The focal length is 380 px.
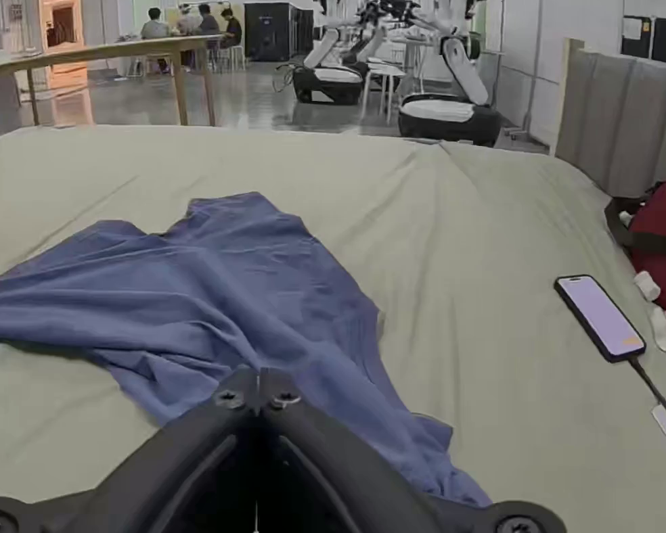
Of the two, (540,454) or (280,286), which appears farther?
(280,286)

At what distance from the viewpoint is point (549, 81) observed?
260.7 centimetres

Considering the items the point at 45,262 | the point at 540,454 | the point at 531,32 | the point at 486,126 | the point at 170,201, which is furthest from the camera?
the point at 531,32

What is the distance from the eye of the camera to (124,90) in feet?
15.941

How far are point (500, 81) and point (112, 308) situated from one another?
4.127 meters

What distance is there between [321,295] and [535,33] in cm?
345.6

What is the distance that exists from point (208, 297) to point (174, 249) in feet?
0.388

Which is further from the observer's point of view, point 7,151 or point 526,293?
point 7,151

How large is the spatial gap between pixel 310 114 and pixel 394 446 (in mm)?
3463

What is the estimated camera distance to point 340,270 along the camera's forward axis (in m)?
0.493

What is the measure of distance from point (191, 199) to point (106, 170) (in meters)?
0.301

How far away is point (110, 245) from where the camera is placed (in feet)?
1.650

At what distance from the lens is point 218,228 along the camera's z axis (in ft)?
1.835

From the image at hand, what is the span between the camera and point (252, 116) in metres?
3.316

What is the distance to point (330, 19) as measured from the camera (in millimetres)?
3207

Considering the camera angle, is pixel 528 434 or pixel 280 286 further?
pixel 280 286

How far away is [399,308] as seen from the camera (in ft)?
1.518

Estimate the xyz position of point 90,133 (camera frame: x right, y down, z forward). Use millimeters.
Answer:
(-804, -433, 1047)

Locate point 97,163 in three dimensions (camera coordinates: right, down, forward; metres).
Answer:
(-0.583, -0.248, 0.804)

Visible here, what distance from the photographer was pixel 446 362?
0.396 m

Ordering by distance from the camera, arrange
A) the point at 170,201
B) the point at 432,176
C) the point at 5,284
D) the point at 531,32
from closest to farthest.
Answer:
the point at 5,284
the point at 170,201
the point at 432,176
the point at 531,32

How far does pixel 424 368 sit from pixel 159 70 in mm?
7196

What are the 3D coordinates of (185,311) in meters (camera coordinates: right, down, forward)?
(-0.163, 0.054, 0.407)
